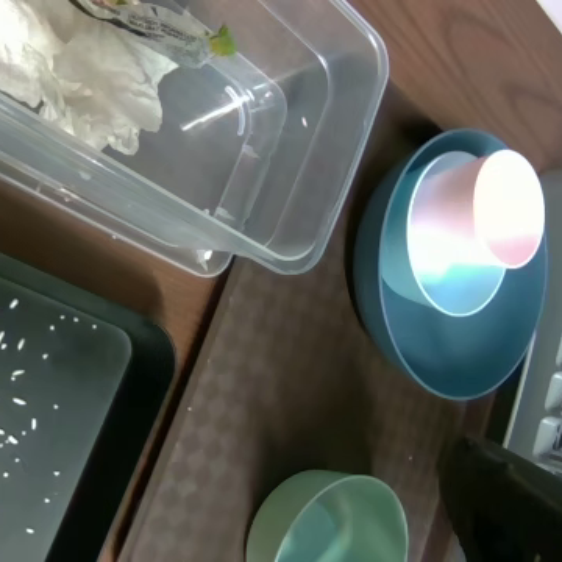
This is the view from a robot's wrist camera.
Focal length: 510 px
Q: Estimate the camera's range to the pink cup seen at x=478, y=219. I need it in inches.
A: 12.2 in
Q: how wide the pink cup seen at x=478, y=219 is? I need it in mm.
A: 89 mm
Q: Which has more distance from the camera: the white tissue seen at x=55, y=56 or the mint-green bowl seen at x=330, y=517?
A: the mint-green bowl
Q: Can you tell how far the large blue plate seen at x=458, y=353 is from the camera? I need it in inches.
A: 16.2 in
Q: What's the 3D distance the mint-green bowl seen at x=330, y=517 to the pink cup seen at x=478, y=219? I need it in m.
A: 0.235 m
